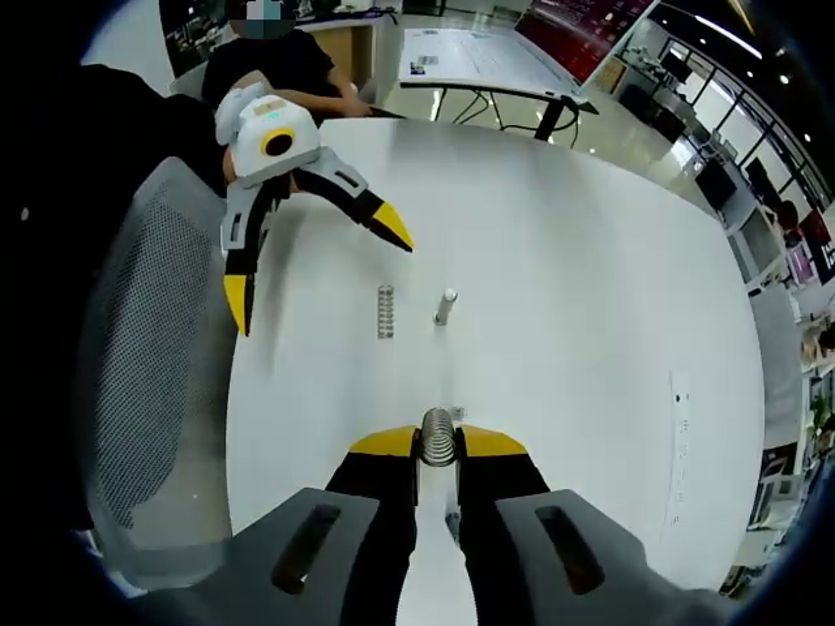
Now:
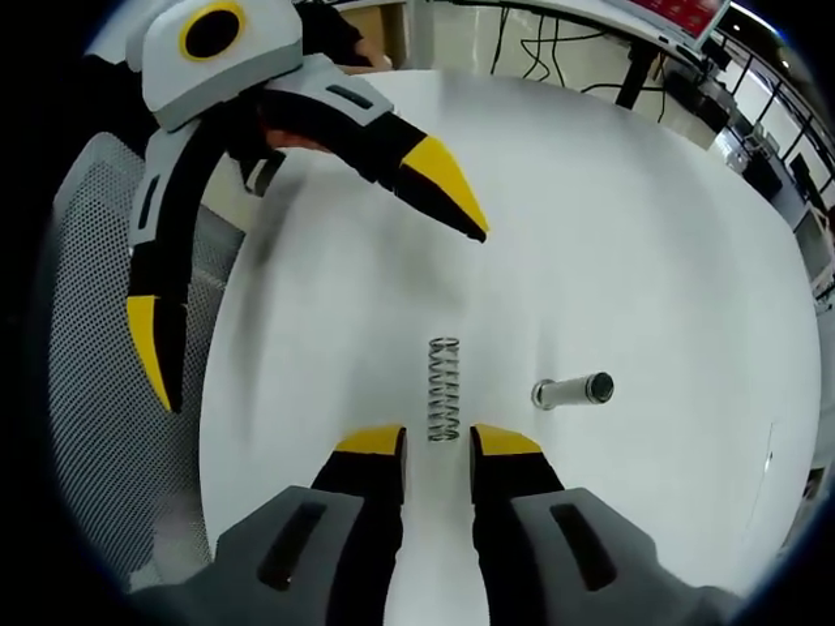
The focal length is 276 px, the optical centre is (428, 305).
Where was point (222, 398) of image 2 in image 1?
[259, 348]
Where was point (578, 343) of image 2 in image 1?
[468, 304]
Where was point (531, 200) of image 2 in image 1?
[445, 224]
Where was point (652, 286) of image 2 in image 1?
[527, 271]
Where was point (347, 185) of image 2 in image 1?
[334, 218]
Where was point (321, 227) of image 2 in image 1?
[320, 244]
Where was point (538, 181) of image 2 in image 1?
[451, 212]
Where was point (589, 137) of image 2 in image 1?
[497, 173]
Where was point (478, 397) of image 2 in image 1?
[410, 331]
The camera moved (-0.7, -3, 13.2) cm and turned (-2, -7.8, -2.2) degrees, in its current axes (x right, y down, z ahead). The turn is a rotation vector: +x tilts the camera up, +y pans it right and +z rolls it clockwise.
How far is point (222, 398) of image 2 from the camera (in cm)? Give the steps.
In image 1: (259, 348)
Lens distortion: too large to triangulate
Depth ≈ 13.5 cm
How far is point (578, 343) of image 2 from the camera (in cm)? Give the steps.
In image 1: (468, 304)
Lens distortion: too large to triangulate
Depth ≈ 14.0 cm
